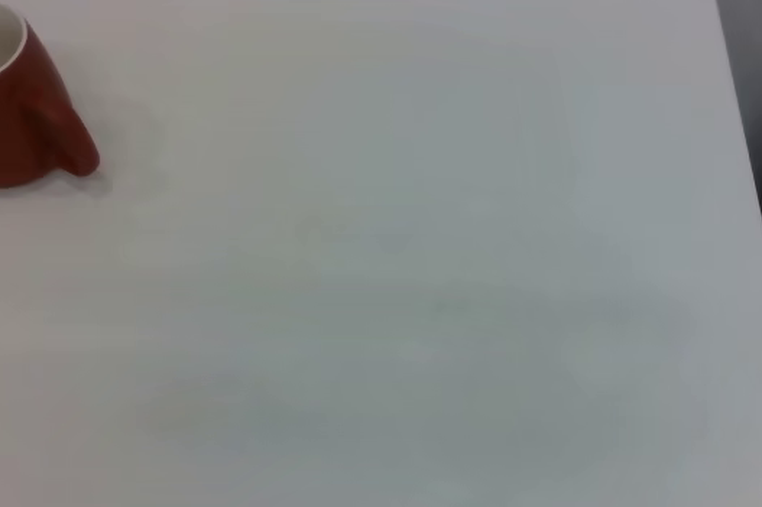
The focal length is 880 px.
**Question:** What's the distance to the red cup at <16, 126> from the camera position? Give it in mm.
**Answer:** 529

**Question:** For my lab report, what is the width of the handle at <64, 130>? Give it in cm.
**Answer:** 2.4

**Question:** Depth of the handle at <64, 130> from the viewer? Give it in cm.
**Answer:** 53.4

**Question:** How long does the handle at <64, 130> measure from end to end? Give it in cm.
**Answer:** 5.7

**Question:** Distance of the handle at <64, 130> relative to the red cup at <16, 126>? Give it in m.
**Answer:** 0.027

